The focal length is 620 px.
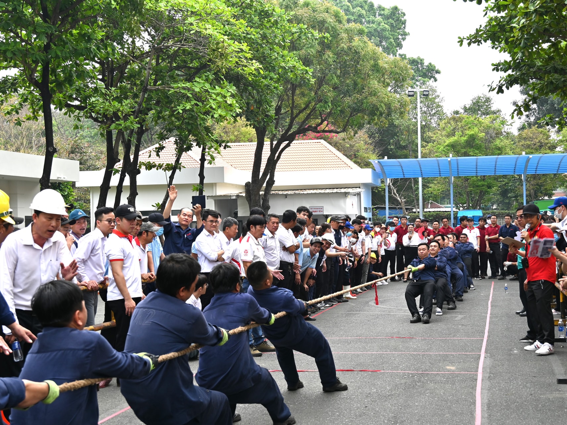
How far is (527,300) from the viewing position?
26.6 feet

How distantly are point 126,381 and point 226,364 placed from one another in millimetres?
1003

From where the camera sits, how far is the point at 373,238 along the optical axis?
18.8 meters

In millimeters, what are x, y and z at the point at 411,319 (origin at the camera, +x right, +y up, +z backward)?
(2252, -1892, -10845)

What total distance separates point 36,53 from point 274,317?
8333 millimetres

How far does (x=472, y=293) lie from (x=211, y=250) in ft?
28.3

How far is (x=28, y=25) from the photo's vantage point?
10997 millimetres

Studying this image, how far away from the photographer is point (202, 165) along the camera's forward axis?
70.1 ft

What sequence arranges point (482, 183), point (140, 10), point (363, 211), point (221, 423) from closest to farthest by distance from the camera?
point (221, 423)
point (140, 10)
point (363, 211)
point (482, 183)

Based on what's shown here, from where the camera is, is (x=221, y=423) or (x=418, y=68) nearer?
(x=221, y=423)

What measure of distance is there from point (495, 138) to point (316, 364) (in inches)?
1521

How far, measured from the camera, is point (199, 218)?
33.1 ft

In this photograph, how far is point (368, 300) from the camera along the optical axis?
14.0m

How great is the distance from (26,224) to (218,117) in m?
9.62

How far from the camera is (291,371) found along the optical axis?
20.7 feet

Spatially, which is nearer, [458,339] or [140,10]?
[458,339]

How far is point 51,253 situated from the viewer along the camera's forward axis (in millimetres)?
5507

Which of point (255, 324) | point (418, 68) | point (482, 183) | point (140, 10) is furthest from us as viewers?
point (418, 68)

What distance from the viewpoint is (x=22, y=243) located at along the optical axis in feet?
17.1

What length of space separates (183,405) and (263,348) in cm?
446

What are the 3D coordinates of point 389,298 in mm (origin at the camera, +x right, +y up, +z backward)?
(2459, -1999, -14338)

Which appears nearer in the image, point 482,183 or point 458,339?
point 458,339

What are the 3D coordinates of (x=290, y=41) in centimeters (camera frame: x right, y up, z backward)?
(25, 597, -2144)
